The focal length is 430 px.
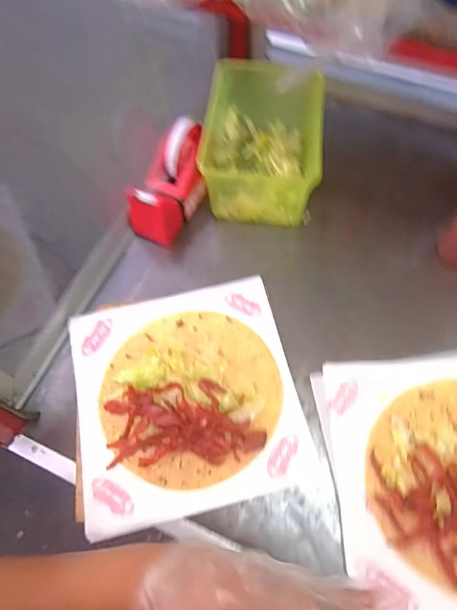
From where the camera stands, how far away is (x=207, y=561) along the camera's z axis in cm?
27.4

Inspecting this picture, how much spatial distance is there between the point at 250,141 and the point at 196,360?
1.205 feet

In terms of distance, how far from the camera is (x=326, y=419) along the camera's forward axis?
1.584 feet

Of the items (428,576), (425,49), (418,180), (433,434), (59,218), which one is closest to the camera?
(425,49)

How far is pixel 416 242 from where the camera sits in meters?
0.587

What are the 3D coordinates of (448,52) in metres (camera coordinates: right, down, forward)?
(0.178, -0.203, 0.347)

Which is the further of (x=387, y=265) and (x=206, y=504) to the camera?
(x=387, y=265)

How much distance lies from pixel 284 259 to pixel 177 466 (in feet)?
0.972

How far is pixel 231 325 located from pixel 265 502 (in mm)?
205

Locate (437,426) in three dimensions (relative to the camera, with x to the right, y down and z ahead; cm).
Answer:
(23.1, 13.4, 47.6)

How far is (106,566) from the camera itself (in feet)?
0.995

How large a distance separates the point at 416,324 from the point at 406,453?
169mm

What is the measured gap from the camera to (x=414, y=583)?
1.371 feet

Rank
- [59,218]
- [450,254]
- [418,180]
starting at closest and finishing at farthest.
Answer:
[450,254] < [418,180] < [59,218]

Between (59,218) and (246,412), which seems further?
(59,218)

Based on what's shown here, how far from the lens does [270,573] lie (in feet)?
0.852

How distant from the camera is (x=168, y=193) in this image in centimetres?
57.2

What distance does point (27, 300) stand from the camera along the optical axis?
1.848 feet

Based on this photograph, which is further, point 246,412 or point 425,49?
point 246,412

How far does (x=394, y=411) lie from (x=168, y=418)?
0.253m

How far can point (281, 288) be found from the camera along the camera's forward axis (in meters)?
0.560

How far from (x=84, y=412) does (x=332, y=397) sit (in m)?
0.286

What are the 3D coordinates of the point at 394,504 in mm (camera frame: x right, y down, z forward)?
(171, 205, 444)
